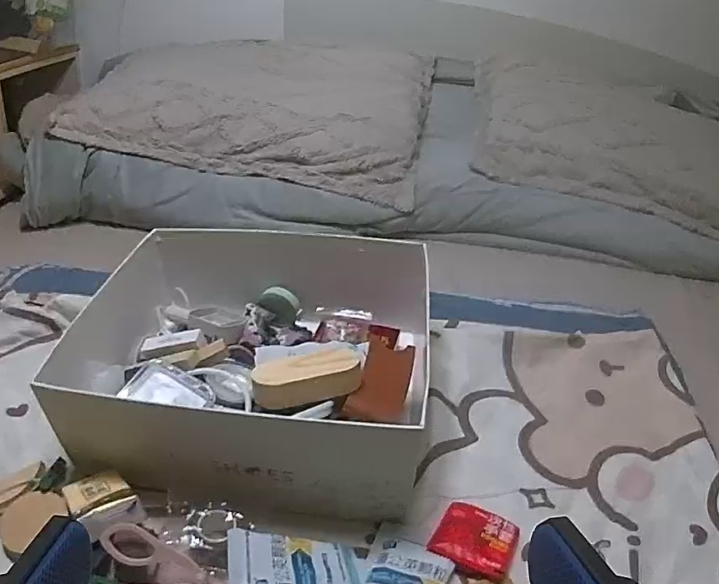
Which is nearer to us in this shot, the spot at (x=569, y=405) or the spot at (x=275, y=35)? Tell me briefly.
It's the spot at (x=569, y=405).
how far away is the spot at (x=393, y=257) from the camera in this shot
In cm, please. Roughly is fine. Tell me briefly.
It's about 55 cm away.
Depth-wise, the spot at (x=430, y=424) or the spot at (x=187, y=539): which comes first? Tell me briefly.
Should be the spot at (x=187, y=539).
